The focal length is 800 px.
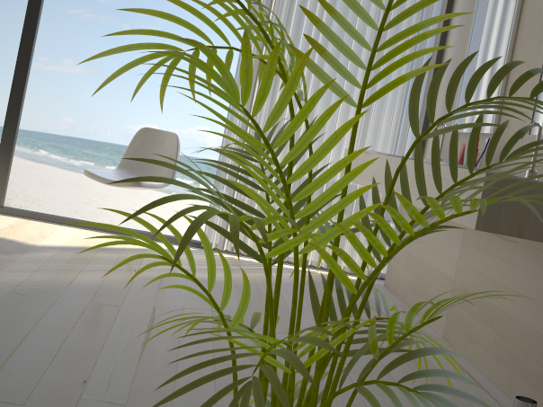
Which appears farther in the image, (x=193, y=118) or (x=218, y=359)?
(x=193, y=118)

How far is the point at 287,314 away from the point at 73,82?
12.0 metres

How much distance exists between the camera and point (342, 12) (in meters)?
4.76

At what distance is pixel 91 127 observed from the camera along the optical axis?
1481 centimetres

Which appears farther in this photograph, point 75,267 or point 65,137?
point 65,137

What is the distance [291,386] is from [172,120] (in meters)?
14.1

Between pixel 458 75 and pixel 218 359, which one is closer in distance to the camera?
pixel 218 359

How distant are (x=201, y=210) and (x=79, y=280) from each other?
38.5ft

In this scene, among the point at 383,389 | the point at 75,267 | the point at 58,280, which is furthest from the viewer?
the point at 75,267

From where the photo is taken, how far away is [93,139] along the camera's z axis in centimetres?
1485

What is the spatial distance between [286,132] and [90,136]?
14.2 m

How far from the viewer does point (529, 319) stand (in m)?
2.80

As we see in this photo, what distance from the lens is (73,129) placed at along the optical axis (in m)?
14.8

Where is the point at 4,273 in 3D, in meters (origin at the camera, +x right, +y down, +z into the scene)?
(-1.08, 0.28, 3.32)

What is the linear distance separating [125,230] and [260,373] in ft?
0.97

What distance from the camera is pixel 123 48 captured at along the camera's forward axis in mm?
1379

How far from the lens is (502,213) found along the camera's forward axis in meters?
2.37

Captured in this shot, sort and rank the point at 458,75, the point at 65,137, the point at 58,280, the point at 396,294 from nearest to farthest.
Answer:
the point at 458,75, the point at 58,280, the point at 396,294, the point at 65,137

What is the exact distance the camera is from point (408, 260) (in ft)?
14.5

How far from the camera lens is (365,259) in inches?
43.3

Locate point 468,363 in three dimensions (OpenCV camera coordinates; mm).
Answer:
(811, 656, 3276)

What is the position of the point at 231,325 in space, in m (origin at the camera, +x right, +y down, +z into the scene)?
(-0.06, 0.17, 1.15)

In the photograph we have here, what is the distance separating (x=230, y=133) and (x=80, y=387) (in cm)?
274
